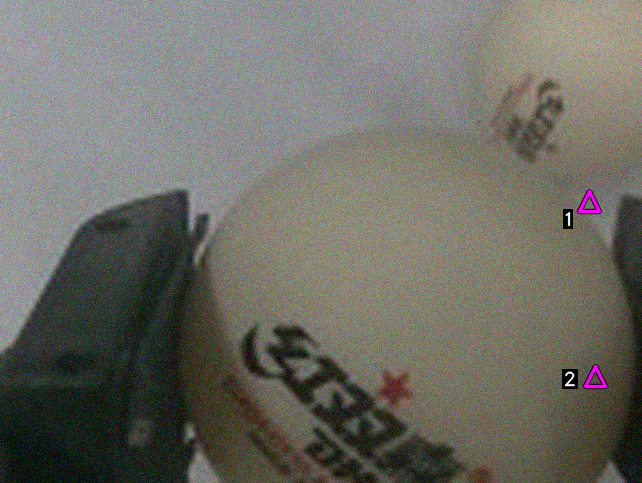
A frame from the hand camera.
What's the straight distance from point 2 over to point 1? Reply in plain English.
Looks like 0.149 m.

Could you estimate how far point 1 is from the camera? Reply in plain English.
It's about 0.220 m away.

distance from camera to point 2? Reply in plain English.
Somewhere near 0.077 m.

